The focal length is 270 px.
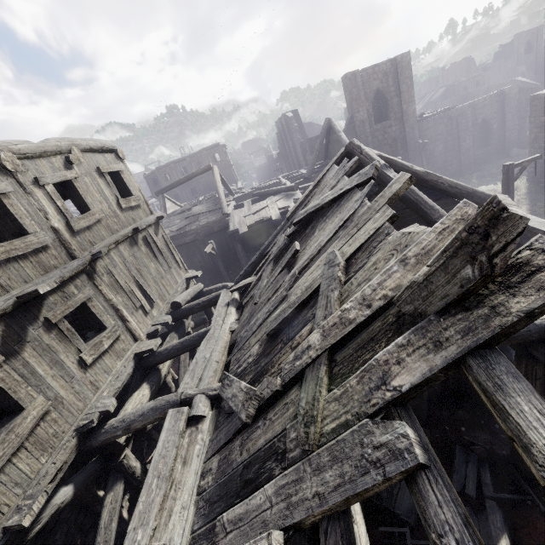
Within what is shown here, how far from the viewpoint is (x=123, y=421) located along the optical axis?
5.44 meters

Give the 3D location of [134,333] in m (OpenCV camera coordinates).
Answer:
(-3.98, 1.75, 7.84)

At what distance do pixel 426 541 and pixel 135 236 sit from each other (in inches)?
449

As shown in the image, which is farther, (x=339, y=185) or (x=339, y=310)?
(x=339, y=185)

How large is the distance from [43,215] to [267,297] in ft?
18.6

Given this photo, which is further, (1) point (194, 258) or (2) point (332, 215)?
(1) point (194, 258)

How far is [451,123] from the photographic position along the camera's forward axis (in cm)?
2703

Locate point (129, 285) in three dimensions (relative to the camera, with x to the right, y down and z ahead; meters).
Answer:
(-4.31, 0.40, 8.23)

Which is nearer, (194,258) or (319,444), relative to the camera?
(319,444)

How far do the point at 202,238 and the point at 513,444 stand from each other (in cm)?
1830

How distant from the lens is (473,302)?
1.74 metres

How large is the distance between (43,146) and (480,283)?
946cm

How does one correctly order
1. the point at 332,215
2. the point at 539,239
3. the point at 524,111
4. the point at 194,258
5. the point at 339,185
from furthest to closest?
the point at 524,111 > the point at 194,258 > the point at 339,185 > the point at 332,215 > the point at 539,239

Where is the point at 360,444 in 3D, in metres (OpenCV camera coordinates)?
(0.60, 1.18, 1.87)

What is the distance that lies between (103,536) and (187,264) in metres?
15.1

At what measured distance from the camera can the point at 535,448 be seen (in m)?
1.19

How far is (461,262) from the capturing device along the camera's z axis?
1.77 metres

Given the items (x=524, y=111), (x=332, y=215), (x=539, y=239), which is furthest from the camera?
(x=524, y=111)

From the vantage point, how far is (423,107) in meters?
58.4

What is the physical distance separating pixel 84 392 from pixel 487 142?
4083 centimetres

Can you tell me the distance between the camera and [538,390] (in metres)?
5.05

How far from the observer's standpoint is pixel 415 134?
26797 millimetres

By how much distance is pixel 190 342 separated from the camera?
734 cm
